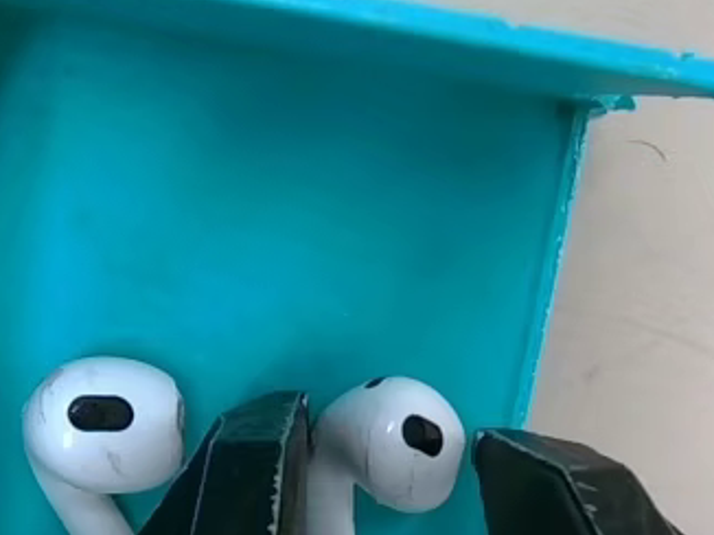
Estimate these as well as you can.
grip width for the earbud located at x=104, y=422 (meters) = 0.016
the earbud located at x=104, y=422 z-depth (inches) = 3.5
